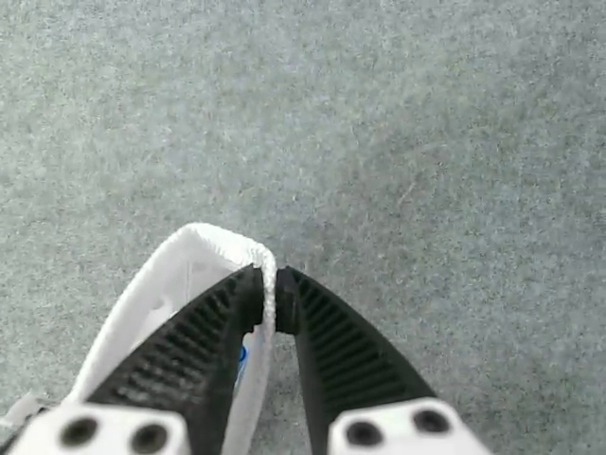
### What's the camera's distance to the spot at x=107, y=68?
Maybe 11.8 inches.

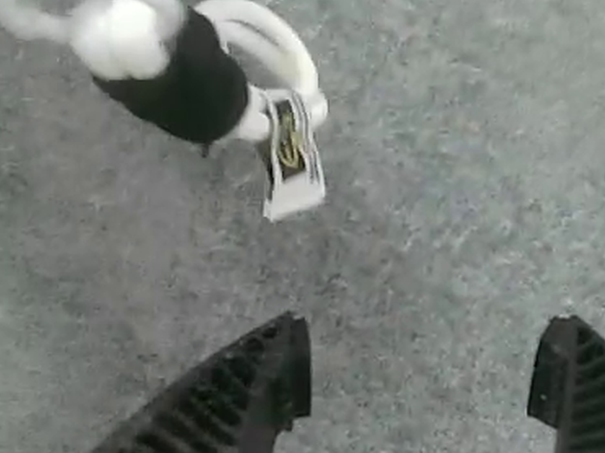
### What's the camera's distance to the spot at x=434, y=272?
Maybe 10.9 inches.

